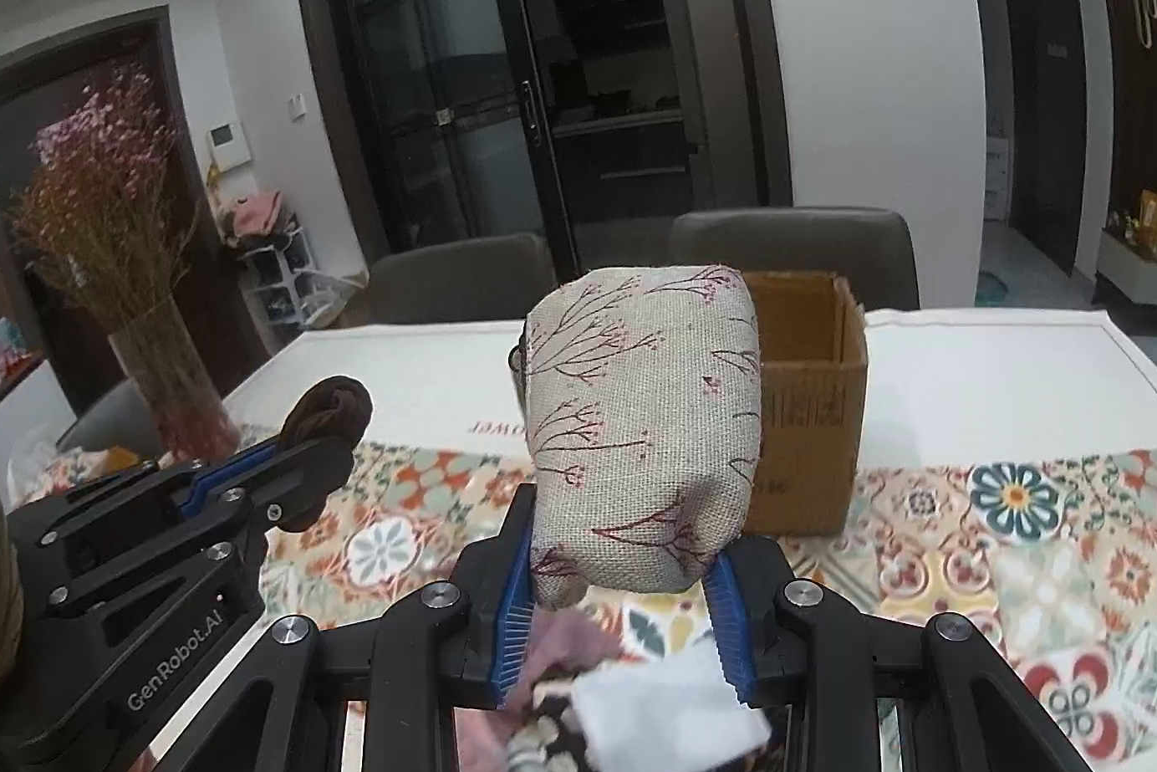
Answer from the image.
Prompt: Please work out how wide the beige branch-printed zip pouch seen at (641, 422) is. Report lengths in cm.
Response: It's about 5.3 centimetres across.

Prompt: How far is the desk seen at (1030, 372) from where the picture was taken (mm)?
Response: About 446 millimetres from the camera.

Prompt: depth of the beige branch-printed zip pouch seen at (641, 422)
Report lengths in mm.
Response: 104 millimetres from the camera.

